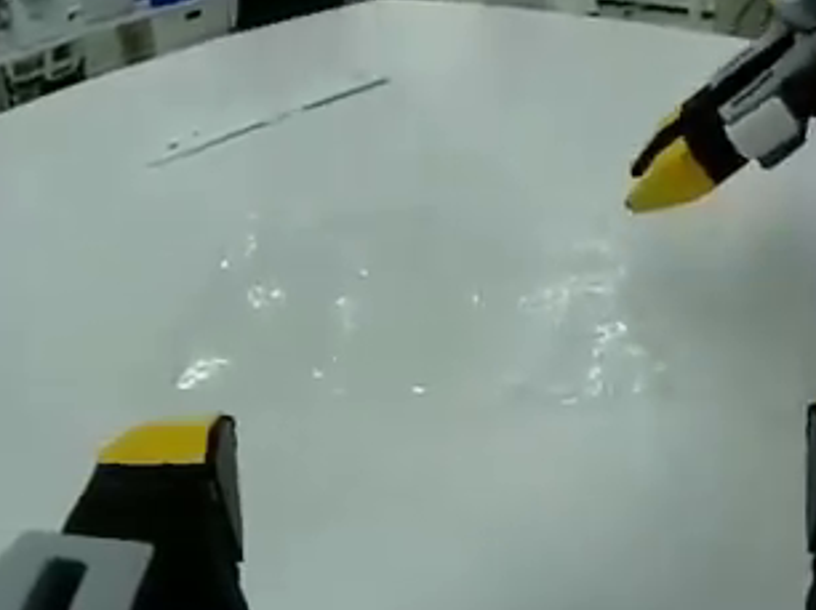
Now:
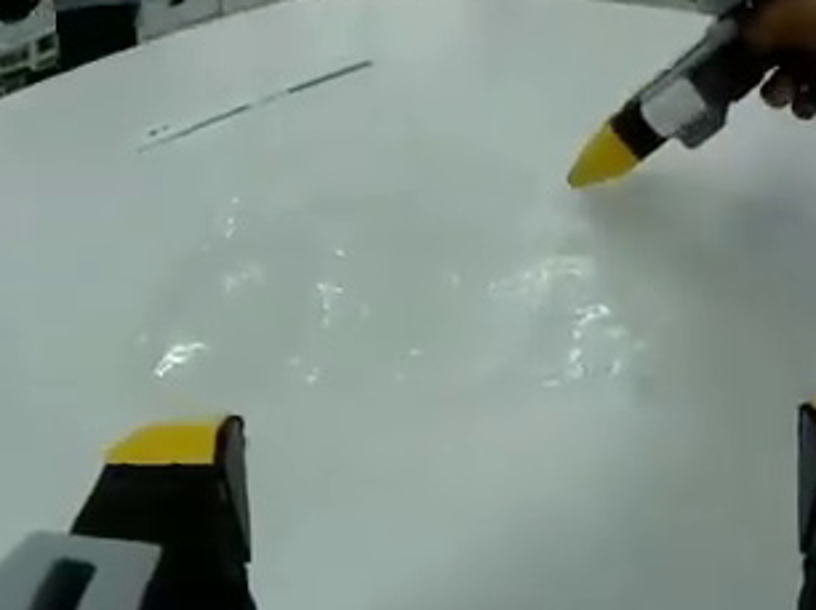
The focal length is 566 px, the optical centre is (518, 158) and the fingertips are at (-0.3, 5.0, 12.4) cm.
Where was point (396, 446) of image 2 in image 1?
[412, 460]
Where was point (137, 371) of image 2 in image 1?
[152, 383]
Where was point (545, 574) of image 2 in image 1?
[559, 587]
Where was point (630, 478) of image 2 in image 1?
[647, 494]
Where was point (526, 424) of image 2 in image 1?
[545, 440]
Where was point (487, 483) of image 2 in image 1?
[504, 498]
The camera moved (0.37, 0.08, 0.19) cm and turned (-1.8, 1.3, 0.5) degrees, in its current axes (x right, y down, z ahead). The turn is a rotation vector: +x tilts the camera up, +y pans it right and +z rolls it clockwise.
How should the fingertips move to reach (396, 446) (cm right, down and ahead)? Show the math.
In image 1: (412, 460)
Lens distortion: too large to triangulate
Depth ≈ 19.0 cm
Right of the camera ≈ -4.6 cm
Down from the camera ≈ 10.9 cm
Offset = (right, down, depth) - fingertips = (-4.6, 10.9, 19.0) - (-0.3, 5.0, 12.4) = (-4.3, 5.9, 6.6) cm
If I closed now, would that point be between the fingertips? no
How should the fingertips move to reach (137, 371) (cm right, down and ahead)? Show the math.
In image 1: (152, 383)
Lens distortion: too large to triangulate
Depth ≈ 21.4 cm
Right of the camera ≈ -18.5 cm
Down from the camera ≈ 10.4 cm
Offset = (right, down, depth) - fingertips = (-18.5, 10.4, 21.4) - (-0.3, 5.0, 12.4) = (-18.2, 5.4, 9.0) cm
If I closed now, would that point be between the fingertips? no
